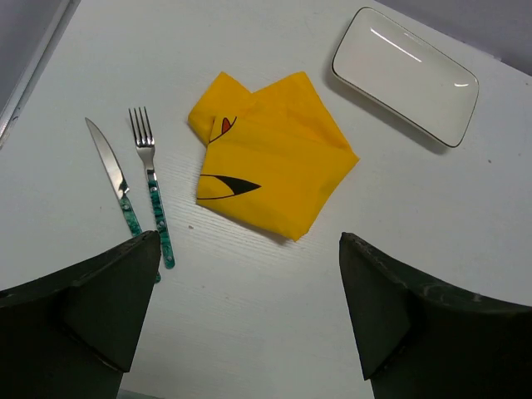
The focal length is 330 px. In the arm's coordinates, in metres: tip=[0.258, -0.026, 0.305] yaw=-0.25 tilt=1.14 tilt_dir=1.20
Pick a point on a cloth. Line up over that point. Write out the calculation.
Cloth: at (270, 158)
Where the gripper would land: (197, 266)
Gap right in the image ≈ 0.086 m
Gap up in the image ≈ 0.143 m
Image right, in the arm's axes = (cos(yaw), sin(yaw)) = (cos(-0.25), sin(-0.25)) = (0.969, -0.247)
Image up, in the arm's axes = (-sin(yaw), cos(yaw)) = (0.247, 0.969)
Move = gap right * image right + gap up * image up = 0.086 * (0.969, -0.247) + 0.143 * (0.247, 0.969) = (0.119, 0.117) m
Goal = tip + move = (0.258, -0.026) + (0.119, 0.117) = (0.377, 0.091) m
Length of the move = sqrt(0.119^2 + 0.117^2) = 0.167 m
Lined up before moving (within 0.02 m)? 0.167 >= 0.02, so no
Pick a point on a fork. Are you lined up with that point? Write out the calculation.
Fork: at (152, 187)
Where the gripper would land: (197, 266)
Gap right in the image ≈ -0.063 m
Gap up in the image ≈ 0.100 m
Image right, in the arm's axes = (cos(yaw), sin(yaw)) = (cos(-0.25), sin(-0.25)) = (0.969, -0.247)
Image up, in the arm's axes = (-sin(yaw), cos(yaw)) = (0.247, 0.969)
Move = gap right * image right + gap up * image up = -0.063 * (0.969, -0.247) + 0.100 * (0.247, 0.969) = (-0.036, 0.112) m
Goal = tip + move = (0.258, -0.026) + (-0.036, 0.112) = (0.222, 0.086) m
Length of the move = sqrt((-0.036)^2 + 0.112^2) = 0.118 m
Lined up (within 0.02 m)? 0.118 >= 0.02, so no
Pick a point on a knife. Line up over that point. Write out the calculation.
Knife: at (109, 173)
Where the gripper would land: (197, 266)
Gap right in the image ≈ -0.118 m
Gap up in the image ≈ 0.116 m
Image right, in the arm's axes = (cos(yaw), sin(yaw)) = (cos(-0.25), sin(-0.25)) = (0.969, -0.247)
Image up, in the arm's axes = (-sin(yaw), cos(yaw)) = (0.247, 0.969)
Move = gap right * image right + gap up * image up = -0.118 * (0.969, -0.247) + 0.116 * (0.247, 0.969) = (-0.086, 0.142) m
Goal = tip + move = (0.258, -0.026) + (-0.086, 0.142) = (0.172, 0.116) m
Length of the move = sqrt((-0.086)^2 + 0.142^2) = 0.166 m
Lined up before moving (within 0.02 m)? 0.166 >= 0.02, so no
